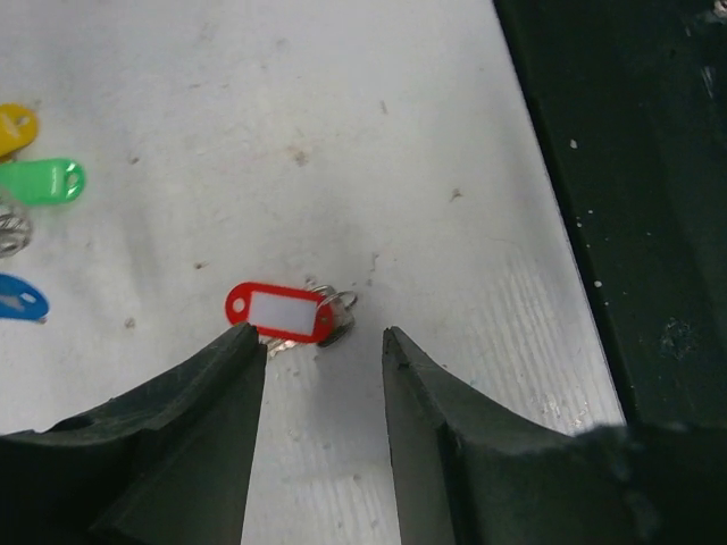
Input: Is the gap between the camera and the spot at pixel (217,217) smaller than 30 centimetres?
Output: Yes.
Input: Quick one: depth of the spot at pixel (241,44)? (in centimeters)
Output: 22.7
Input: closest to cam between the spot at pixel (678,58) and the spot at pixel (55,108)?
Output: spot at pixel (678,58)
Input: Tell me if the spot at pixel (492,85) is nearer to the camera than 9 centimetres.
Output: No.
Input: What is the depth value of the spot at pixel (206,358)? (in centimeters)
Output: 10.9
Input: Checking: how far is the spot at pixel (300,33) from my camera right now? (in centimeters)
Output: 22.4
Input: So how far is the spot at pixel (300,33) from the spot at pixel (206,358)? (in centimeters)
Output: 17.3
